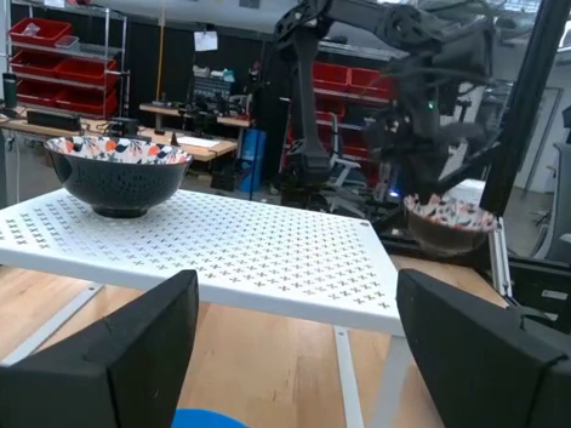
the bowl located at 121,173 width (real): 4 inches
